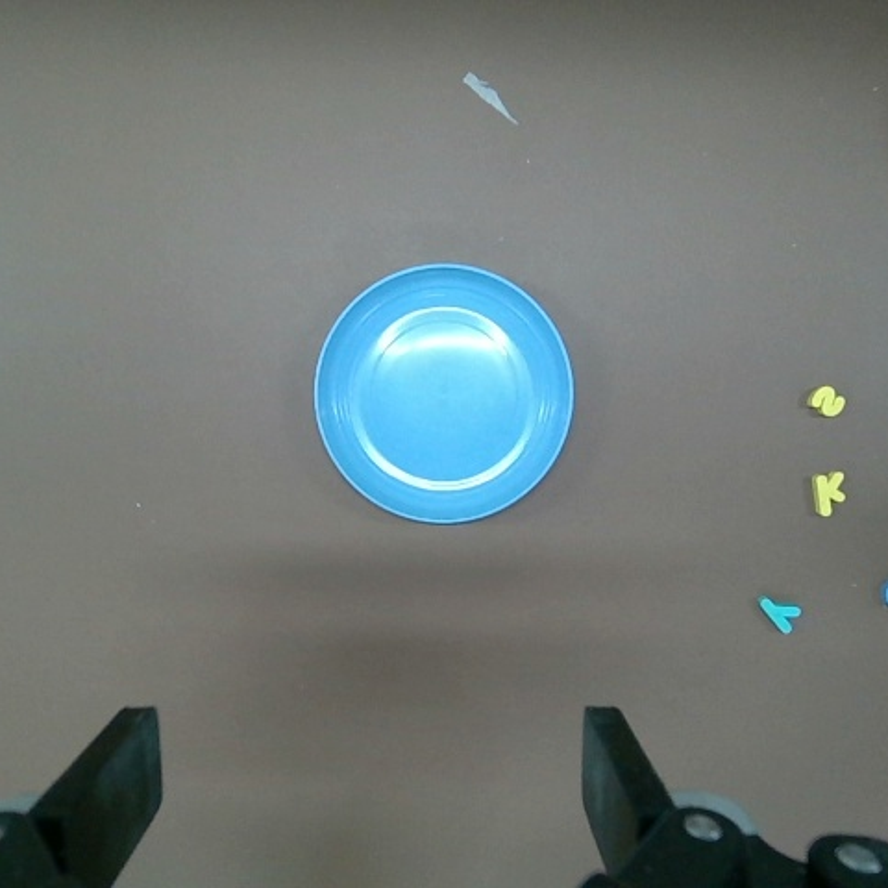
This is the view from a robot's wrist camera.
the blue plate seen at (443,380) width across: 19.8cm
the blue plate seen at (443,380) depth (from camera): 56.1cm
